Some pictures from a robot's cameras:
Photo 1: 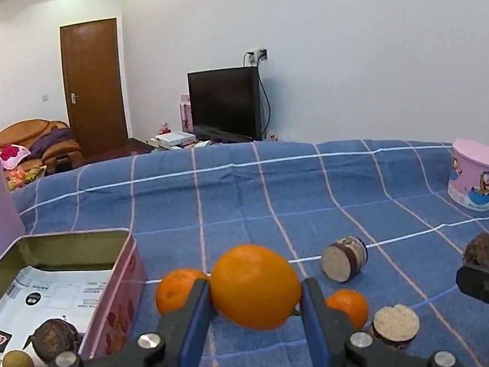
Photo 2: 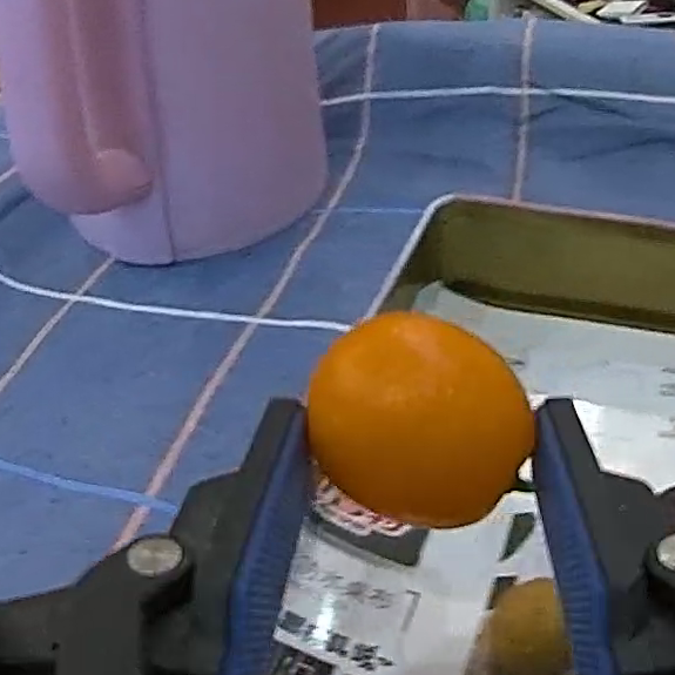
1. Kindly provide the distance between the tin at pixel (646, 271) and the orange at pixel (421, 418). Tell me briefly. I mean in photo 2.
Approximately 6.4 in.
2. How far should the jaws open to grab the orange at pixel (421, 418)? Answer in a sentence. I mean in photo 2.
It measures about 1.4 in.
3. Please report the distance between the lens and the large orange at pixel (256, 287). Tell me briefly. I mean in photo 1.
Estimated at 4.1 in.
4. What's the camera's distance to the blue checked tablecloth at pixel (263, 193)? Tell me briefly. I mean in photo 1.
Maybe 14.7 in.
